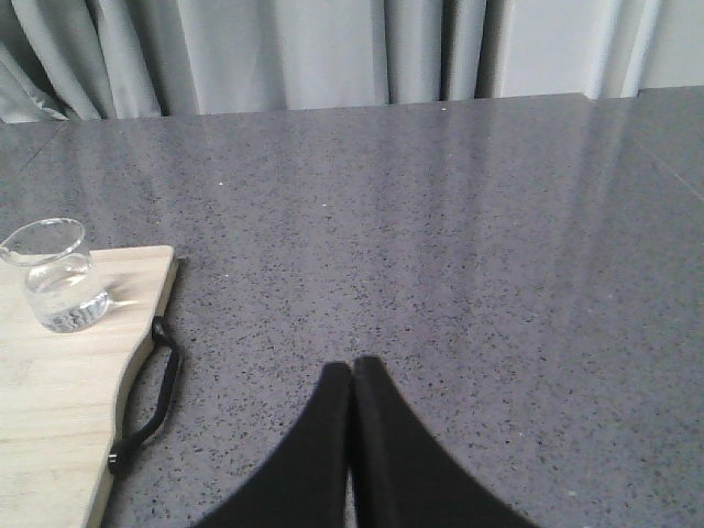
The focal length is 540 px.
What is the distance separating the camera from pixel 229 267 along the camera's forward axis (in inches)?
17.29

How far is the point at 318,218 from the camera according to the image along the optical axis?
0.499 metres

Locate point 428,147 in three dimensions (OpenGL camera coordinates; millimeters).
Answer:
(82, 118, -611)

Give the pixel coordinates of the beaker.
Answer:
(61, 278)

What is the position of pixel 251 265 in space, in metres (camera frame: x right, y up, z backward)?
(-0.086, -0.011, -0.441)

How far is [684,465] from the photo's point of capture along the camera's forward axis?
0.287 meters

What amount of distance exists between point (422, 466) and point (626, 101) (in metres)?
0.743

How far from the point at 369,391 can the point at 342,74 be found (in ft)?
2.112

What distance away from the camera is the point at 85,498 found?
10.39 inches

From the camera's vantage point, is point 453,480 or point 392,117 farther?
point 392,117

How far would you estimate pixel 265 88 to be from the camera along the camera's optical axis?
69.8 centimetres

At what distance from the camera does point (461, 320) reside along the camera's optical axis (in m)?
0.381

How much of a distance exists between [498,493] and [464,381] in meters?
0.073

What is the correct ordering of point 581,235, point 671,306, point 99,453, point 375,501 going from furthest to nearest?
point 581,235, point 671,306, point 99,453, point 375,501

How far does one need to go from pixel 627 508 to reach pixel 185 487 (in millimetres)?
225

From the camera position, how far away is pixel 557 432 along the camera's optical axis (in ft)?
1.004

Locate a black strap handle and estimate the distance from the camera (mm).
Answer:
(167, 389), 325 mm

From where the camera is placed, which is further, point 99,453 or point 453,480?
point 99,453

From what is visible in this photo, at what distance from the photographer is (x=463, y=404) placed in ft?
1.061
